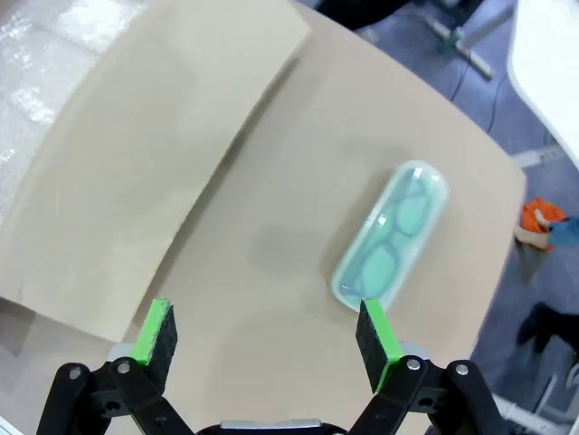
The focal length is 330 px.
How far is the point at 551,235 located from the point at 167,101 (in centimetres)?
170.1

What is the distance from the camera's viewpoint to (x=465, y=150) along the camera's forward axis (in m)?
0.350

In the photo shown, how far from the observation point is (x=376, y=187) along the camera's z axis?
1.053 ft

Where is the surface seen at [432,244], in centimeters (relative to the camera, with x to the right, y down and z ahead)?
(15.4, 2.2, 32.9)

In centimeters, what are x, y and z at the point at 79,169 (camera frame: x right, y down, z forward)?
(-14.5, -3.8, 19.0)

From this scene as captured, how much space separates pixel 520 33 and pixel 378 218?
50.3cm

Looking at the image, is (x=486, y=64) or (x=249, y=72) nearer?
(x=249, y=72)

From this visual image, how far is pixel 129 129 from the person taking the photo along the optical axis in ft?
0.678

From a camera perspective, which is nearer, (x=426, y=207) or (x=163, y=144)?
(x=163, y=144)

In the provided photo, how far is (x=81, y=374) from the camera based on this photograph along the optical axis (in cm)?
7.8

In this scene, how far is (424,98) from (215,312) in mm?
325

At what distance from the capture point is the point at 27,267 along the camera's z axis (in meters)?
0.177

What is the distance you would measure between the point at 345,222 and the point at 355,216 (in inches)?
0.52

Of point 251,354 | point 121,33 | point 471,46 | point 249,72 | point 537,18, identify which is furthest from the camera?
point 471,46

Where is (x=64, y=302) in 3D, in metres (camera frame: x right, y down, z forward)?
(-0.169, 0.059, 0.200)

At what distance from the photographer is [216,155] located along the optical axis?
10.16 inches

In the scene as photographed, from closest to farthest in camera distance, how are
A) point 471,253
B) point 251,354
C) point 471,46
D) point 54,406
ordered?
point 54,406 → point 251,354 → point 471,253 → point 471,46

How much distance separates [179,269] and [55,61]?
264 millimetres

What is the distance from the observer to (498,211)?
35.6 cm

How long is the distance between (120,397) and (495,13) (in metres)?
2.456

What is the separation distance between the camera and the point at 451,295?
0.332 meters

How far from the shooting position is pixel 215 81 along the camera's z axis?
240 mm

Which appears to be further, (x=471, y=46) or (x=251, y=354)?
(x=471, y=46)
